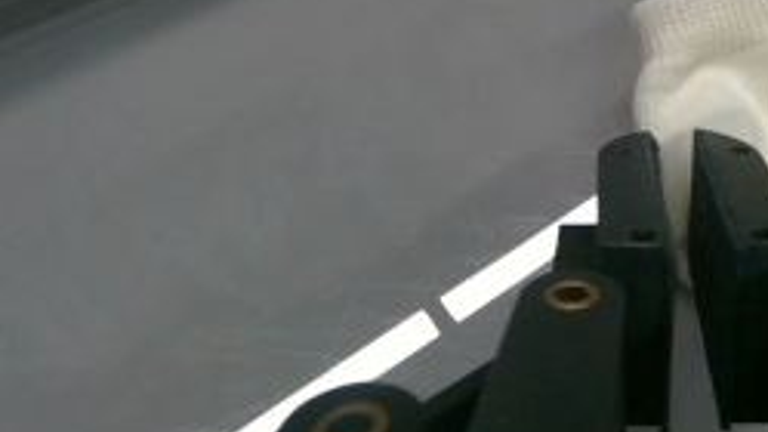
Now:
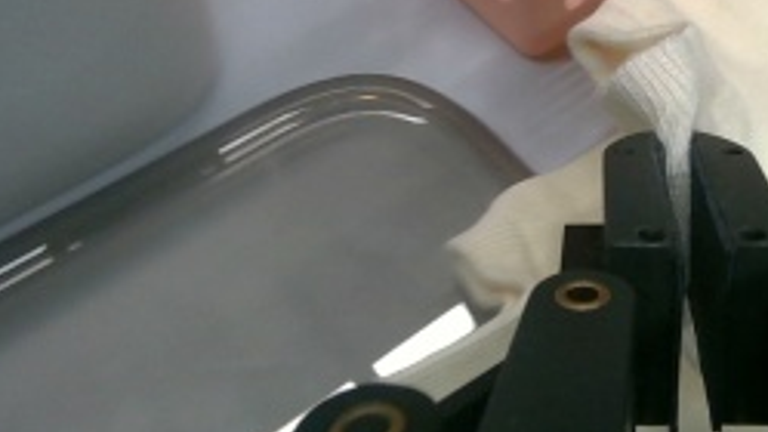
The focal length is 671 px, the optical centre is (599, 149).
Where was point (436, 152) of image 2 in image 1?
out of view
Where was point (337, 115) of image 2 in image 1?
out of view
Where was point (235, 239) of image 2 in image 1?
out of view
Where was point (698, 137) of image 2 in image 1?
on the gripper
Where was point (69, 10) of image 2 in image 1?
out of view
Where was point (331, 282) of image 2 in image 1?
out of view
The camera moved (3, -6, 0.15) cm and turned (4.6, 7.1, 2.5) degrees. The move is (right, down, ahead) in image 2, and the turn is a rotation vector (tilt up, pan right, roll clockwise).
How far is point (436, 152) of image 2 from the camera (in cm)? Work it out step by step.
Match in image 1: out of view, so can't triangulate
Estimated depth ≈ 16.5 cm
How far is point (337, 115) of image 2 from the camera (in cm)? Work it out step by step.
Match in image 1: out of view, so can't triangulate
Estimated depth ≈ 16.4 cm
